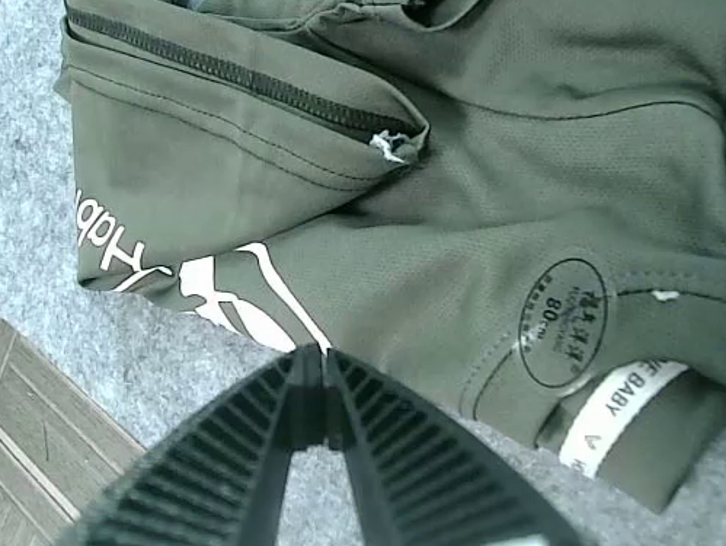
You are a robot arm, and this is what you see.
**Measure the straight-line distance from the spot at pixel x=550, y=150 to the spot at pixel x=245, y=137.
a) 32.2 centimetres
b) 17.5 centimetres
c) 9.5 centimetres
d) 5.2 centimetres**
c) 9.5 centimetres

**Measure the straight-line distance from the spot at pixel x=31, y=434 to the spot at pixel x=672, y=361.
a) 201.2 centimetres
b) 102.2 centimetres
c) 143.4 centimetres
d) 282.4 centimetres**
c) 143.4 centimetres

**Measure the straight-line distance from the spot at pixel x=208, y=99 to the spot at pixel x=69, y=434.
a) 73.4 centimetres
b) 123.8 centimetres**
b) 123.8 centimetres

**Which is the more faraway one, the spot at pixel x=550, y=150 or the spot at pixel x=672, y=361?
a) the spot at pixel x=672, y=361
b) the spot at pixel x=550, y=150**
b) the spot at pixel x=550, y=150

**Quick one: depth of the spot at pixel x=69, y=434?
a) 64.0 centimetres
b) 128.0 centimetres**
b) 128.0 centimetres

